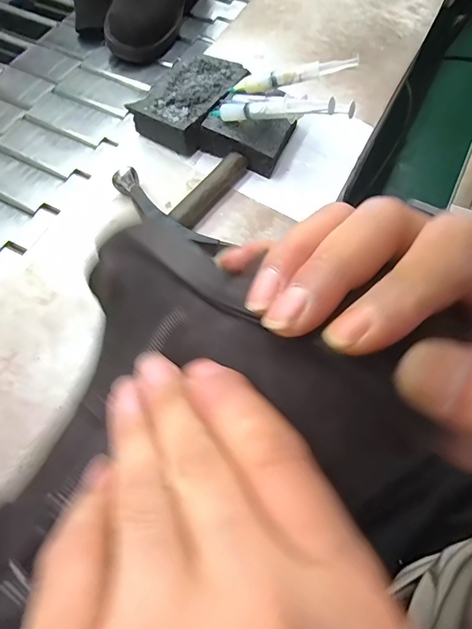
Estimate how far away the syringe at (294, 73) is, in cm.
43.9
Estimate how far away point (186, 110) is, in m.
0.456
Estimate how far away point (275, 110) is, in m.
0.398
